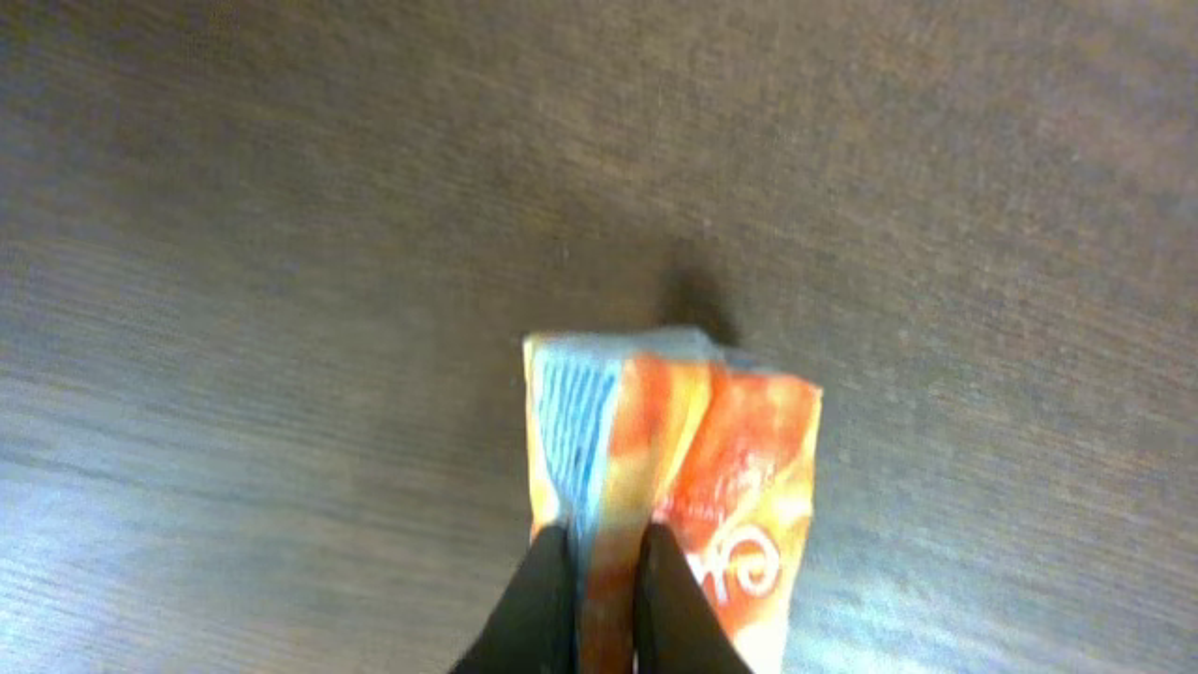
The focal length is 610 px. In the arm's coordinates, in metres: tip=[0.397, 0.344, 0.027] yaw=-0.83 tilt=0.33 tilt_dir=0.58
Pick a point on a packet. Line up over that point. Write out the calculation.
Packet: at (671, 429)
Spot straight below the gripper: (592, 557)
Error right in the picture ≈ 0.012 m
Error up in the picture ≈ 0.022 m
Picture right, in the arm's axes = (cos(yaw), sin(yaw)) = (cos(-0.83), sin(-0.83)) = (0.675, -0.738)
Picture up, in the arm's axes = (-sin(yaw), cos(yaw)) = (0.738, 0.675)
Move = error right * picture right + error up * picture up = 0.012 * (0.675, -0.738) + 0.022 * (0.738, 0.675) = (0.024, 0.006) m
Target = tip + move = (0.397, 0.344) + (0.024, 0.006) = (0.421, 0.350) m
Length of the move = sqrt(0.024^2 + 0.006^2) = 0.025 m
Lined up already (within 0.02 m)? 0.025 >= 0.02, so no
